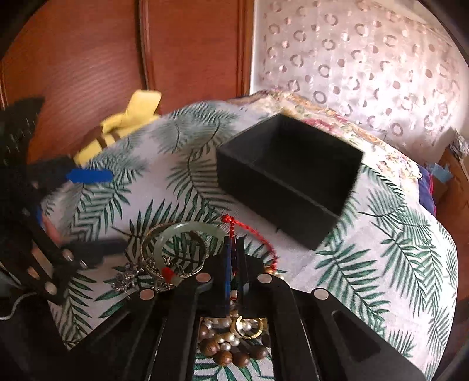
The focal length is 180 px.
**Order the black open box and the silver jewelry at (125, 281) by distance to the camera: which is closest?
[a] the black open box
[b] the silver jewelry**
[b]

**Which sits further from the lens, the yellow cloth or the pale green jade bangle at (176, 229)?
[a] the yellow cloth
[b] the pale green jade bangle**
[a]

